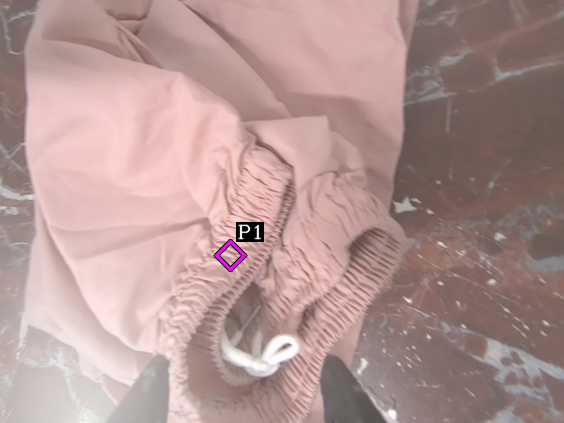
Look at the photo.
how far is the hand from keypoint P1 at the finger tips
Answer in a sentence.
From the fingertips, the distance to keypoint P1 comes to 3.7 in.
